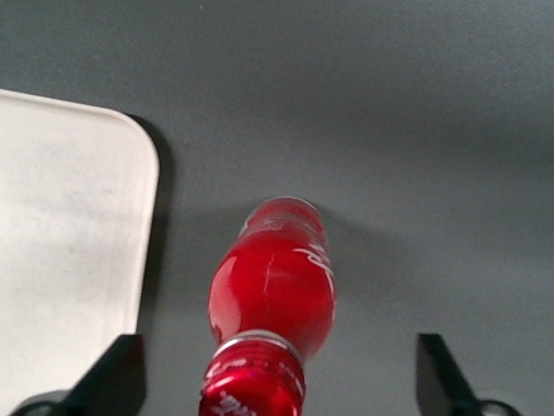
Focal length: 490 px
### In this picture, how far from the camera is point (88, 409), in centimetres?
11.2

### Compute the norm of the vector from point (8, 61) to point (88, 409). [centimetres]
24.6

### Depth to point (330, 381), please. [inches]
12.5

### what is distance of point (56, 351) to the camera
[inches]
12.5

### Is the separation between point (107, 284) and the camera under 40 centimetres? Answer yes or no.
yes

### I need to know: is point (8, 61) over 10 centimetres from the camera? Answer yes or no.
yes

